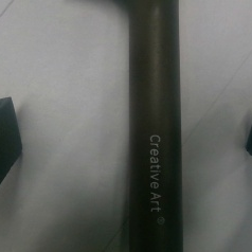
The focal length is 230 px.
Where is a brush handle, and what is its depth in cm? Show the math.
Location: (153, 127)
Edge pixels: (130, 126), (179, 126)
Span in pixels = 179 − 130 = 49 px
Physical span ≈ 1.7 cm
Distance = focal length × physical span / span in pixels = 230 × 1.7 / 49 = 8.0 cm
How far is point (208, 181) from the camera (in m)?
0.095
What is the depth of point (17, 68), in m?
0.094
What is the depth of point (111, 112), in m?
0.095
